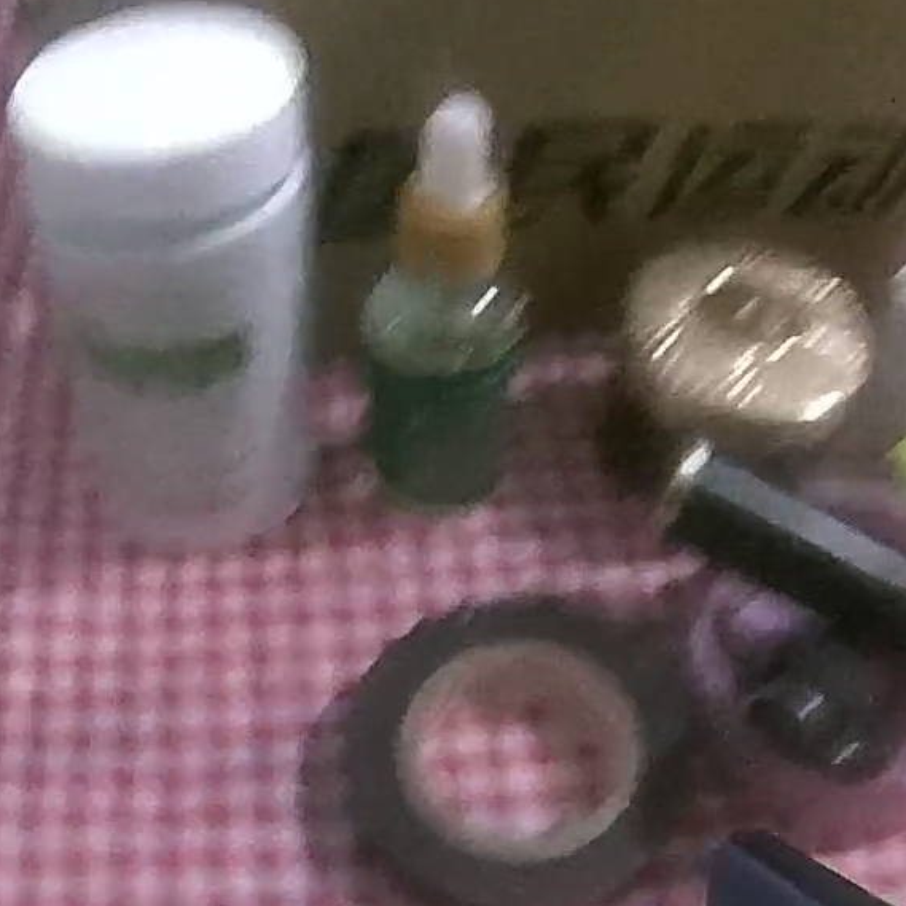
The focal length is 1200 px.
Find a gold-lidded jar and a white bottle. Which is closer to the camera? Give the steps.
Gold-lidded jar: at (749, 338), depth ≈ 24.4 cm
White bottle: at (172, 258), depth ≈ 19.7 cm
Comparison: 19.7 < 24.4
Closer: white bottle
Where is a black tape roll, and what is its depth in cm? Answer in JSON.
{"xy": [515, 760], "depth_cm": 23.2}
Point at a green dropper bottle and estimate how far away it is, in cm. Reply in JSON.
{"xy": [443, 362], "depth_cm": 23.1}
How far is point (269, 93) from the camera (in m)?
0.191
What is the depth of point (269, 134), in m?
0.190
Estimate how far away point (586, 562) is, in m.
0.262
